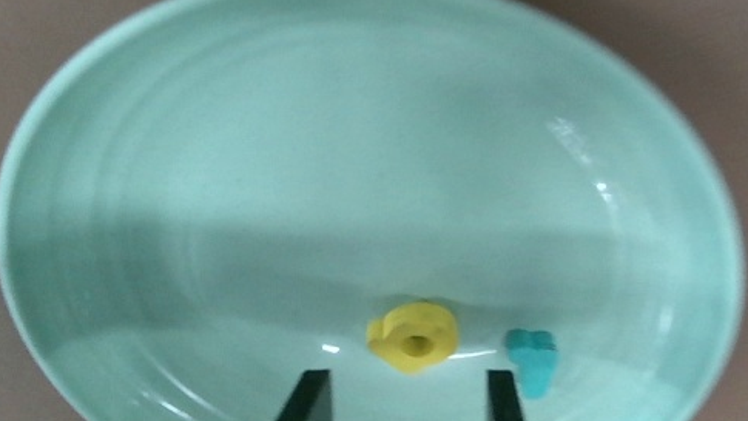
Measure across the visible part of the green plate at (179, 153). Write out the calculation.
Actual size: about 19.0 cm
Opposite edges: (30, 106), (710, 389)
Size in pixels = sqrt((710 - 30)^2 + (389 - 106)^2) = 737 px
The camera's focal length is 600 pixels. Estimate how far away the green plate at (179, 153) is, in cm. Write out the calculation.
Depth = focal length * actual size / size in pixels = 600 * 19.0 / 737 = 15.5 cm
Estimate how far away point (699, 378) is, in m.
0.171
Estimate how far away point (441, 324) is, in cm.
17.7
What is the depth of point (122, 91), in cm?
14.1
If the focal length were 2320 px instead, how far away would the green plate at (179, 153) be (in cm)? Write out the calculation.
Depth = focal length * actual size / size in pixels = 2320 * 19.0 / 737 = 59.8 cm
